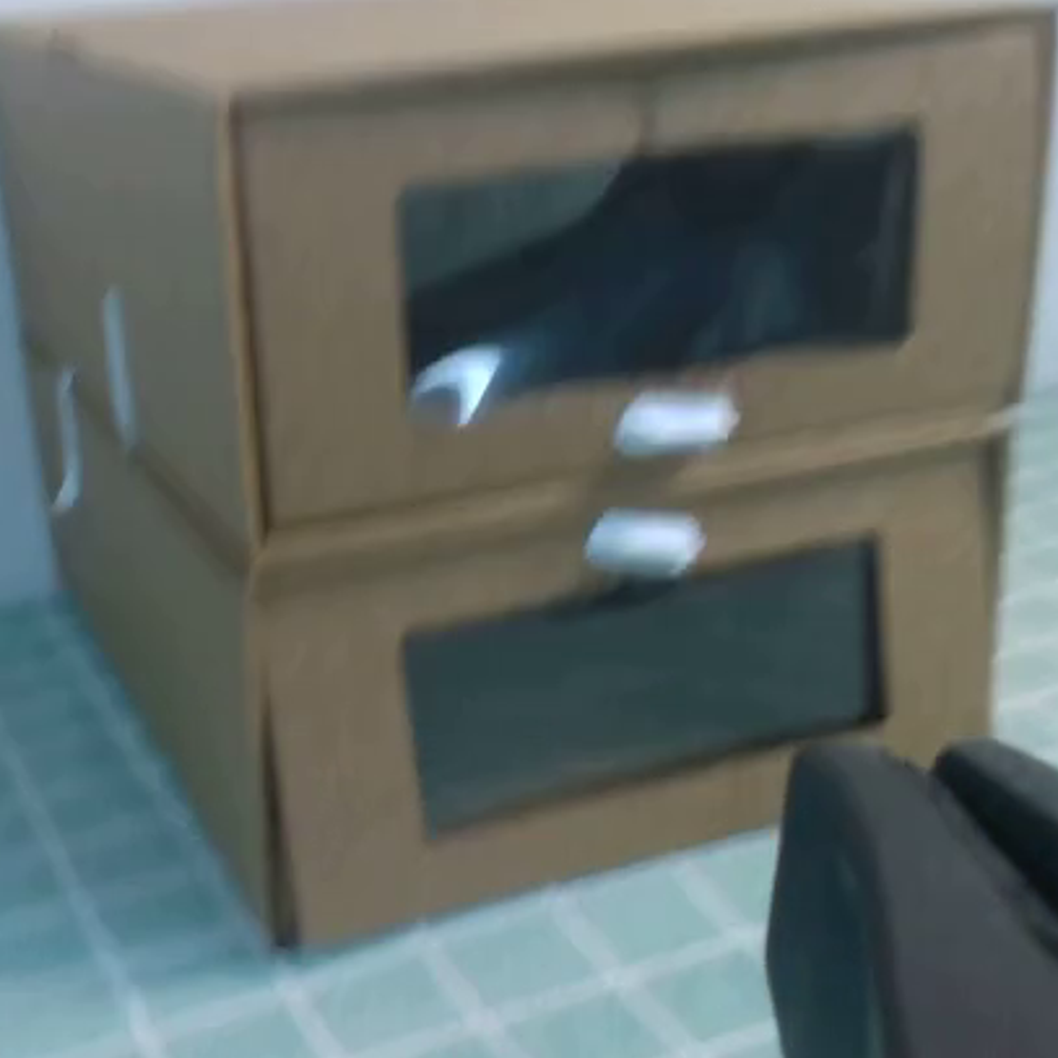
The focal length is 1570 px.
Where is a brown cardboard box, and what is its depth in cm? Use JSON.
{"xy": [217, 167], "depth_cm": 40.3}
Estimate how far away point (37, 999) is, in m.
0.470
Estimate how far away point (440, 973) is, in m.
0.469
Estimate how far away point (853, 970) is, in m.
0.095
